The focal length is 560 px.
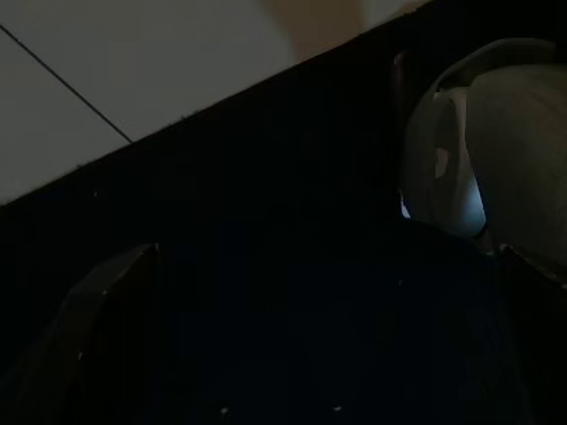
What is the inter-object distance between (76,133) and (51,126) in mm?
27

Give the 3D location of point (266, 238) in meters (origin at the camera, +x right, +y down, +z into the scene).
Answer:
(-0.018, 0.027, 0.604)

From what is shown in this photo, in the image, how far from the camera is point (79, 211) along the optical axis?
0.607 metres

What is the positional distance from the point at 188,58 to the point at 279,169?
5.70 inches

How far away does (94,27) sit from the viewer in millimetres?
565

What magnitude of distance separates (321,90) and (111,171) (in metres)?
0.234

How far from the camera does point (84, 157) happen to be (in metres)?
0.590

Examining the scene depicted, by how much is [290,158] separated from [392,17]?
6.77 inches

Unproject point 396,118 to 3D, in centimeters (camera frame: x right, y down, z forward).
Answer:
(11.4, -9.5, 57.0)

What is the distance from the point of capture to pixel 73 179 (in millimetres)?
599

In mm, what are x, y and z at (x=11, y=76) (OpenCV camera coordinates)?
(-276, -139, 576)

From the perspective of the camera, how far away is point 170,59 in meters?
0.569

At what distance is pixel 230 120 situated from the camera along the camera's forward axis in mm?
579

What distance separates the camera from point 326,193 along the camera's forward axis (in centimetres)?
59.2

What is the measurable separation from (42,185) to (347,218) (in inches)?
12.69

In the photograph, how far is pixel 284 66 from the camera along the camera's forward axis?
1.855ft

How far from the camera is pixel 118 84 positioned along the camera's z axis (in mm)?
576

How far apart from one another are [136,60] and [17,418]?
0.548 meters
